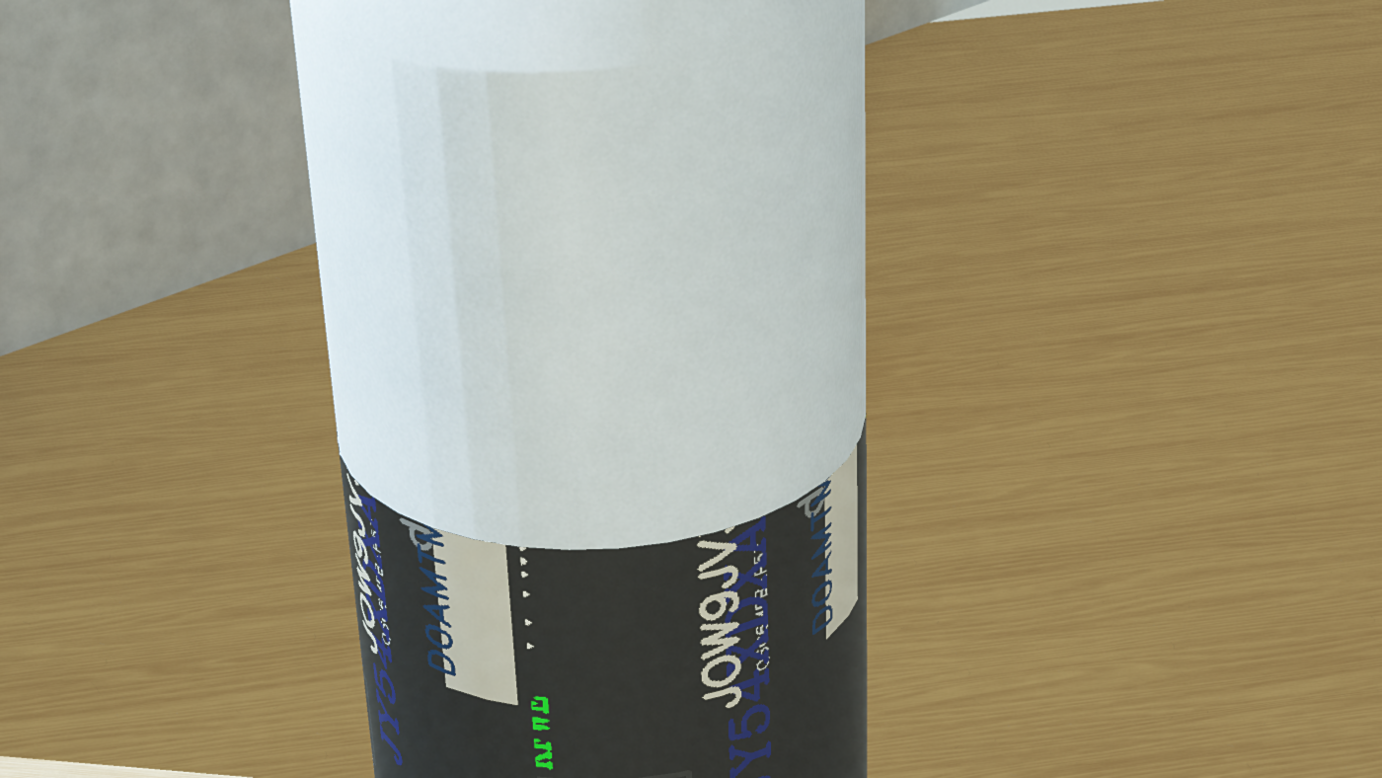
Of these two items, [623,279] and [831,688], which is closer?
[623,279]

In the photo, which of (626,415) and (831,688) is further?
(831,688)

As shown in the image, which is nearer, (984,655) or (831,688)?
(831,688)

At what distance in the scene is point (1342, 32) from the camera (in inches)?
197.59

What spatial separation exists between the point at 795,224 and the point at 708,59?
33mm

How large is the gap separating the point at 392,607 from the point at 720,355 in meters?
0.07

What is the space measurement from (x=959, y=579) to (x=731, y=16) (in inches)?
118.07

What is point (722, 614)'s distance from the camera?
1.350ft

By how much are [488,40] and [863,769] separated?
16.1 cm

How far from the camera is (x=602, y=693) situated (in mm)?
413

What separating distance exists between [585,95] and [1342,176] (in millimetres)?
4210

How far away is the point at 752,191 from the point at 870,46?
470.5cm

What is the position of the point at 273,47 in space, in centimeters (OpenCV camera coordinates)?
(-65.5, -53.5, 413.2)

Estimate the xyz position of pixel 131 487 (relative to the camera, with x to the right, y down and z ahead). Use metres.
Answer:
(-0.768, 0.135, 3.616)

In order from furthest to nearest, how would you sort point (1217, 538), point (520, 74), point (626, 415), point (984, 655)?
point (1217, 538)
point (984, 655)
point (626, 415)
point (520, 74)

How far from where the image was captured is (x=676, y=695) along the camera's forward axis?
1.361 feet

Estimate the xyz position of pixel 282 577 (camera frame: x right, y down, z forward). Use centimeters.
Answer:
(-52.7, 24.3, 339.5)

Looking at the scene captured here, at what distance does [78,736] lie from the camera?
121.85 inches

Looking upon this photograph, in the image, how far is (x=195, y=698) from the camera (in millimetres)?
3156

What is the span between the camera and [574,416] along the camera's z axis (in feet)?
1.28

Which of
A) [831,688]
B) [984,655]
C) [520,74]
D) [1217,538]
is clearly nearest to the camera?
[520,74]

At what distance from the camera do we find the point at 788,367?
400 mm

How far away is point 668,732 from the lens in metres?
0.42
